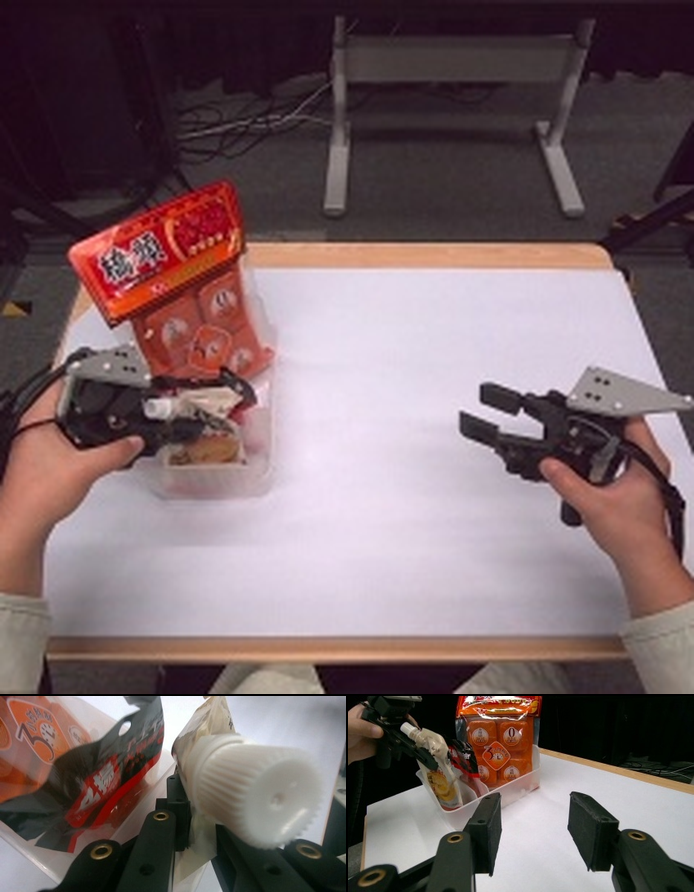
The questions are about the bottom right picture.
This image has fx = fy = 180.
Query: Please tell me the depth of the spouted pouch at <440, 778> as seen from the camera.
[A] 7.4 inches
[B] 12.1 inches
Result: B
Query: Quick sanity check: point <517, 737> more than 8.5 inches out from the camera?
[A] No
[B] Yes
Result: B
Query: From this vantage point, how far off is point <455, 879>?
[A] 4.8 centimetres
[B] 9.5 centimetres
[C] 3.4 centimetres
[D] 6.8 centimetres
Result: A
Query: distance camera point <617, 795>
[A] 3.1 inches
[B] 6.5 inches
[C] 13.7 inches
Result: C
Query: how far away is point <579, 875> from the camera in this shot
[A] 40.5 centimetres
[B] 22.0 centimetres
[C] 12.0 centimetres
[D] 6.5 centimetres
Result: B
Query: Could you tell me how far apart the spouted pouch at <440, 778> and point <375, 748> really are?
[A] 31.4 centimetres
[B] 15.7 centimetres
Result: B
